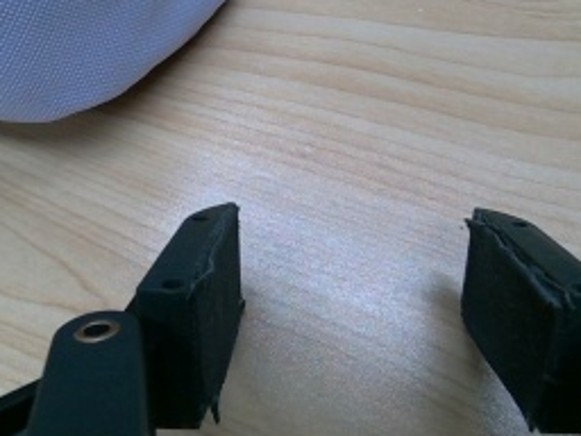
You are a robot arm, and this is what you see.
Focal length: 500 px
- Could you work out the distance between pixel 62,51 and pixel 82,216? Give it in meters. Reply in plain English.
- A string stretched from pixel 62,51 to pixel 82,216 would measure 0.038 m.
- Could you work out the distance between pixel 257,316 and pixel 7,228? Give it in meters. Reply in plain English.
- A string stretched from pixel 257,316 to pixel 7,228 would measure 0.065 m.
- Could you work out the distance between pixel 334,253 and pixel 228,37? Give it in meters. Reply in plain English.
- A string stretched from pixel 334,253 to pixel 228,37 would measure 0.081 m.
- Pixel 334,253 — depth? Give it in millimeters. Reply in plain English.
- Pixel 334,253 lies at roughly 115 mm from the camera.
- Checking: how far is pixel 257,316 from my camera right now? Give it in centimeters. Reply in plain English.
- The z-distance from the camera to pixel 257,316 is 10.8 cm.
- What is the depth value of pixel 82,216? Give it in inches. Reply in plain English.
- The distance between the lens and pixel 82,216 is 4.8 in.
